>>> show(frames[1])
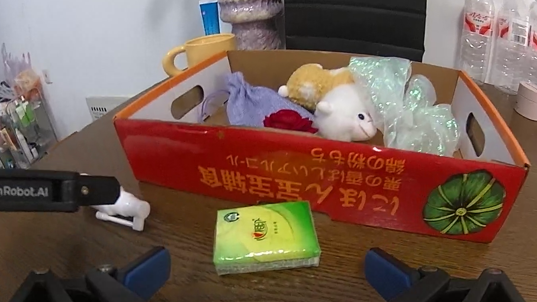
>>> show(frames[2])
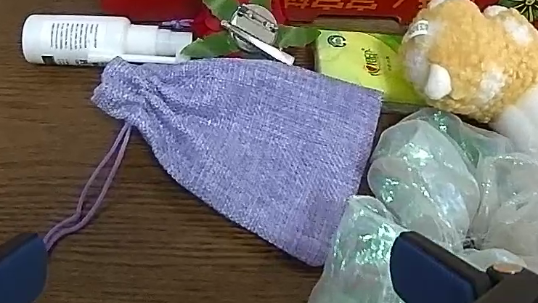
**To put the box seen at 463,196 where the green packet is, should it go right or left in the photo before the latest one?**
left

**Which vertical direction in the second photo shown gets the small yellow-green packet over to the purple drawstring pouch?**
down

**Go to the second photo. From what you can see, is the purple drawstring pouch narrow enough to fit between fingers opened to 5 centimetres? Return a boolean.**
false

